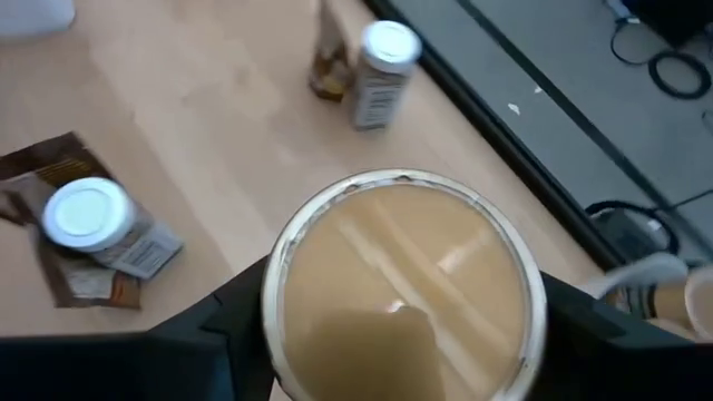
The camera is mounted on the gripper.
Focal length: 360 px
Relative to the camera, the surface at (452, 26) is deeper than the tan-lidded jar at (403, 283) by 160.7 cm.
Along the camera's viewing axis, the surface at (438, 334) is 6.8 cm out.
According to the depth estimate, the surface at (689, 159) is 159.5 cm from the camera.
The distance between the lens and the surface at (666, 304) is 26.0 cm.
